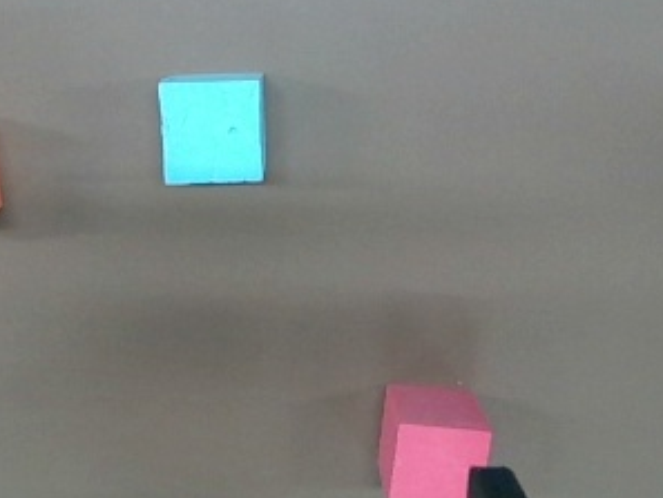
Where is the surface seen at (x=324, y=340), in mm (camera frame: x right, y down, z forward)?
(-5, 61, 595)

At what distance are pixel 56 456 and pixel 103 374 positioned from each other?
70mm

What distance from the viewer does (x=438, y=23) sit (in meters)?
0.54

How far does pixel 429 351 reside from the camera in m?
0.60

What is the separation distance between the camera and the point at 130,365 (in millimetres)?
591

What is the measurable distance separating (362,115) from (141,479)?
296 mm

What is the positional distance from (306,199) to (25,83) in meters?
0.20

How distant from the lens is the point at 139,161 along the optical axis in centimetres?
55.3

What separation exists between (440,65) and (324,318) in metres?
0.18

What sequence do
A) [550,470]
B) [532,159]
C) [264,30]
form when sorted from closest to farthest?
[264,30] → [532,159] → [550,470]

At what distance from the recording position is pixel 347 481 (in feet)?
2.05

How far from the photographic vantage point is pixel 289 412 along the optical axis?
60.7cm

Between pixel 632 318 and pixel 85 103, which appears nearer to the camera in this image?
pixel 85 103

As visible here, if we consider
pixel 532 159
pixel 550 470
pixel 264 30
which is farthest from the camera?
pixel 550 470

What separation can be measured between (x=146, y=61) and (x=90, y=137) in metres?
0.06

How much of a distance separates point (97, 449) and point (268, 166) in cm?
23.3

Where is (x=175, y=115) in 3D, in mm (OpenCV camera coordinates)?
(-89, -76, 484)

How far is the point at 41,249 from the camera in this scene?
1.852ft

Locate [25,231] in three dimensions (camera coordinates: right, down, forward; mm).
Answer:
(-202, -12, 560)

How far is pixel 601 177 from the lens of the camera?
57.6 cm

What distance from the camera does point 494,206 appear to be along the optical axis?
57.7 cm

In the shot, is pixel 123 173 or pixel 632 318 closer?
pixel 123 173

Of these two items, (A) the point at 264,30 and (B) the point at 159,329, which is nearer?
(A) the point at 264,30
